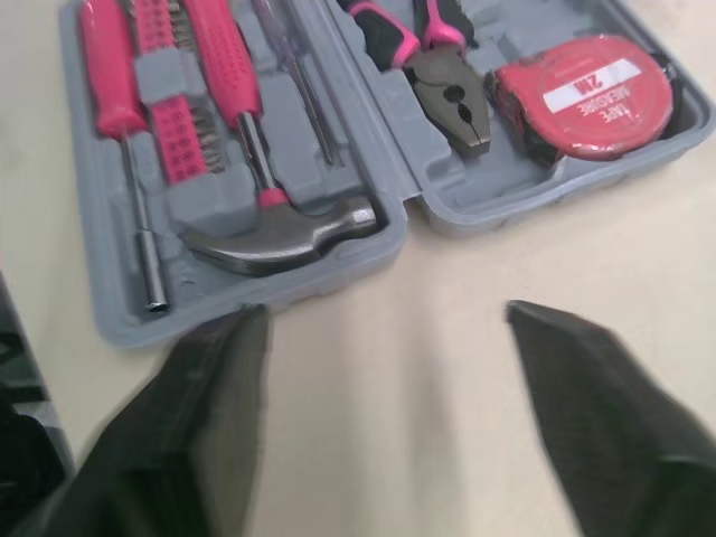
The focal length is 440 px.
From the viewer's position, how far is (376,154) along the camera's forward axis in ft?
0.57

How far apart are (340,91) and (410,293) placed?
90 millimetres

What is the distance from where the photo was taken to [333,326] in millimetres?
168

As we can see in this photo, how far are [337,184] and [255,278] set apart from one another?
49 millimetres

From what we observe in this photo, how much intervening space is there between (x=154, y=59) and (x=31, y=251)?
10.0cm

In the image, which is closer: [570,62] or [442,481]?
[442,481]

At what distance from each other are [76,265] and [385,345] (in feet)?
0.44

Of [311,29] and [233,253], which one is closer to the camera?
[233,253]

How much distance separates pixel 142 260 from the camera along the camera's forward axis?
172mm

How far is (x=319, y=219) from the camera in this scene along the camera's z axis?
16.6 cm

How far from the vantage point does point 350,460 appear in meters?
0.15

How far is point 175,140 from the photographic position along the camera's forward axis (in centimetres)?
18.6

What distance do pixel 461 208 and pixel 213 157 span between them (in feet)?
0.35

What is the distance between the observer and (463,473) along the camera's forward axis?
147 mm

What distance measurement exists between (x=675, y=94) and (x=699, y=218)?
2.02 inches

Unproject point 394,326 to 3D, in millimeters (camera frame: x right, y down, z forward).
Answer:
(14, 21, 167)

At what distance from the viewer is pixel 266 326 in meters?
0.11

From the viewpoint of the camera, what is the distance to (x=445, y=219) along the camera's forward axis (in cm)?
16.7

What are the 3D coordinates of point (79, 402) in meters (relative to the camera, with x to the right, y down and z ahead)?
(-0.104, 0.049, 0.163)

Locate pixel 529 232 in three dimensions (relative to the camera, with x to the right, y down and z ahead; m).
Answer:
(0.069, -0.016, 0.177)

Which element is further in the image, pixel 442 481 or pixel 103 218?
pixel 103 218
